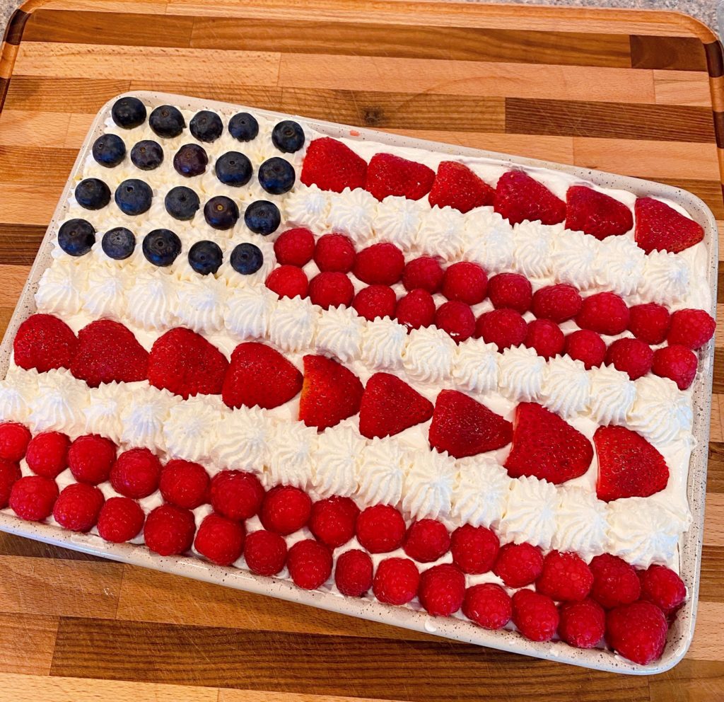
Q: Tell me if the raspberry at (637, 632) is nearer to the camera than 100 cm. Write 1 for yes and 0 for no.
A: 1
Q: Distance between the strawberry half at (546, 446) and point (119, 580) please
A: 21.3 cm
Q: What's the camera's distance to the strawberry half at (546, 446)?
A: 46.5 cm
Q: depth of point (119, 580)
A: 49.0 cm
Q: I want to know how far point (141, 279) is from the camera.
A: 48.9 cm
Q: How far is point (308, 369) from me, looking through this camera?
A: 47.4 cm
